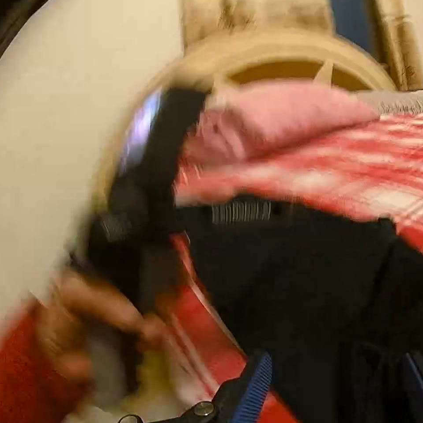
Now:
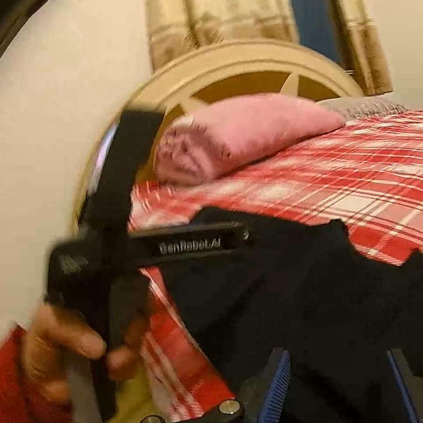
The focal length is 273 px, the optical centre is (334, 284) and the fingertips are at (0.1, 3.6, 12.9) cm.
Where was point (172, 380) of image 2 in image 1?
[192, 356]
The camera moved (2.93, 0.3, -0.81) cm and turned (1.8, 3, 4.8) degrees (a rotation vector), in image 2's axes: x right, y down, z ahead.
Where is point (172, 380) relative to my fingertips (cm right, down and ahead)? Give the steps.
Same point in image 1: (192, 356)
Lens distortion: too large to triangulate
Depth ≈ 20.8 cm
Right of the camera ≈ -15.0 cm
Down from the camera ≈ 8.9 cm
Offset = (right, down, depth) − fingertips = (-15.0, 8.9, 20.8) − (0.1, 3.6, 12.9) = (-15.1, 5.3, 7.9) cm
Would closing now pinch that exact spot? no
